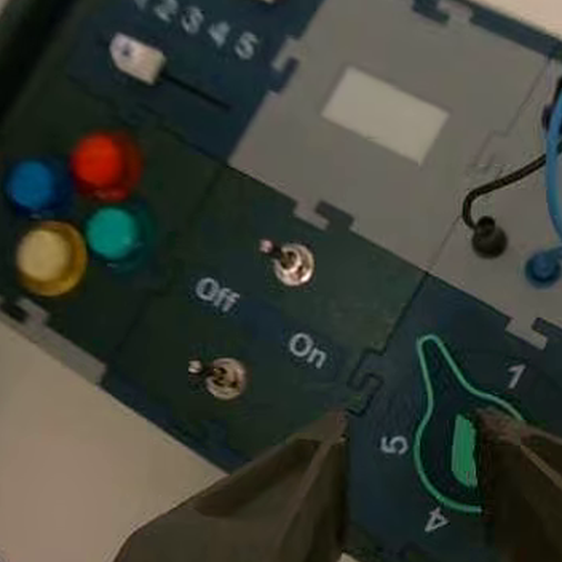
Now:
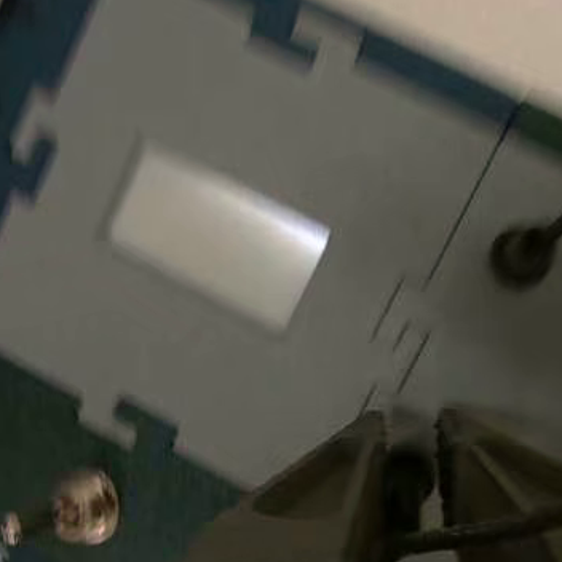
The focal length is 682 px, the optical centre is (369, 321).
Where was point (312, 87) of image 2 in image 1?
[444, 35]
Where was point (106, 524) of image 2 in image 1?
[304, 275]
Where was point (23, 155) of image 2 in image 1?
[278, 68]
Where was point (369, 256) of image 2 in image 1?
[472, 121]
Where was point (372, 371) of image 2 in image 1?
[471, 184]
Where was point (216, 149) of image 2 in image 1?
[389, 66]
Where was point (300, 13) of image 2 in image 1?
out of view
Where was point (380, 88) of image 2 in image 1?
[483, 35]
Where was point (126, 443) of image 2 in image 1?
[322, 226]
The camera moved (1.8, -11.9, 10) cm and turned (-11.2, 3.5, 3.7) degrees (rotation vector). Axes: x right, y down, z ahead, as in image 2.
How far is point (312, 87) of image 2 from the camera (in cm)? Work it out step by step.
Match in image 1: (444, 35)
Lens distortion: small
Without the rotation = (444, 35) rotated by (11.2, -3.5, -3.7) degrees = (383, -140)
Parallax in y = -140 − 87 = -227 px
Pixels from centre = -140 − 321 = -461 px
Depth = (focal length × move down − pixels from centre × move ahead) / parallax = (682 × (-11.9) − (-461) × 10) / (-227) = (-8115.8 − (-4610)) / (-227) = -3505.8 / (-227) = 15.4 cm
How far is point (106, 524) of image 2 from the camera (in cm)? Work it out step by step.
Match in image 1: (304, 275)
Lens distortion: small
Without the rotation = (304, 275) rotated by (11.2, -3.5, -3.7) degrees = (251, 143)
Parallax in y = 143 − 524 = -381 px
Pixels from centre = 143 − 321 = -178 px
Depth = (focal length × move down − pixels from centre × move ahead) / parallax = (682 × (-11.9) − (-178) × 10) / (-381) = (-8115.8 − (-1780)) / (-381) = -6335.8 / (-381) = 16.6 cm
